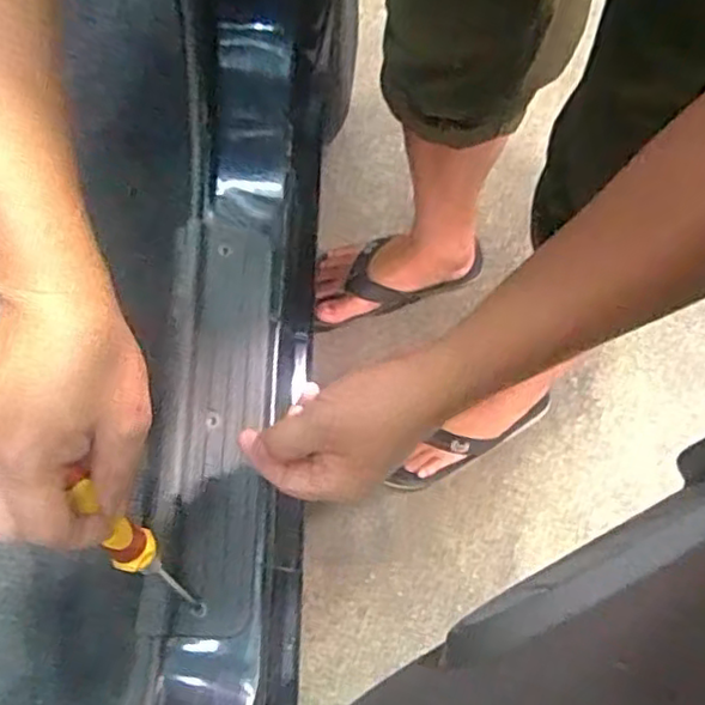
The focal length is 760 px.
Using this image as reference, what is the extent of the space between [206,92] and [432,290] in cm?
54.1

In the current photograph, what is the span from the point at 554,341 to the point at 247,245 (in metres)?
0.319

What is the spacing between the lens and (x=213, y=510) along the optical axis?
1.848ft

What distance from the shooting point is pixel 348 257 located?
121.2cm

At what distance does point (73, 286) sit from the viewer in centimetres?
35.5

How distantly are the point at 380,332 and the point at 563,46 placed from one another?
0.473 m

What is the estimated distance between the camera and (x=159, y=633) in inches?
20.41

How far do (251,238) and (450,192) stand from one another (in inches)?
14.33

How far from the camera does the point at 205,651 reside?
1.705 ft

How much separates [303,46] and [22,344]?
429mm

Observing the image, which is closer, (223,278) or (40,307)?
(40,307)

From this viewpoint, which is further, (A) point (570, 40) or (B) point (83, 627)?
(A) point (570, 40)

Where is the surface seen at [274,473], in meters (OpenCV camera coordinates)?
(-0.052, 0.081, 0.477)

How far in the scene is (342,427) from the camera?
1.452ft

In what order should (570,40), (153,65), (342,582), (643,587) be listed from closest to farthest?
(643,587)
(153,65)
(570,40)
(342,582)

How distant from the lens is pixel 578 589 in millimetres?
325

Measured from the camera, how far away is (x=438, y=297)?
1.127 m

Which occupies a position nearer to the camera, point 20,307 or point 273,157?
point 20,307

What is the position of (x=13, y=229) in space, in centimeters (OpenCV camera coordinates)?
(-15.4, -5.2, 34.5)

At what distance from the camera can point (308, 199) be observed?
712 millimetres

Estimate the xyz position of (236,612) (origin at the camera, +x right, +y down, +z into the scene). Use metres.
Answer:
(-0.089, 0.197, 0.537)

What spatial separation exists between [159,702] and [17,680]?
12.2 centimetres

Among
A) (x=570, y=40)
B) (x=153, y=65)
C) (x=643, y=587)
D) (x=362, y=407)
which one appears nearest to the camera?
(x=643, y=587)
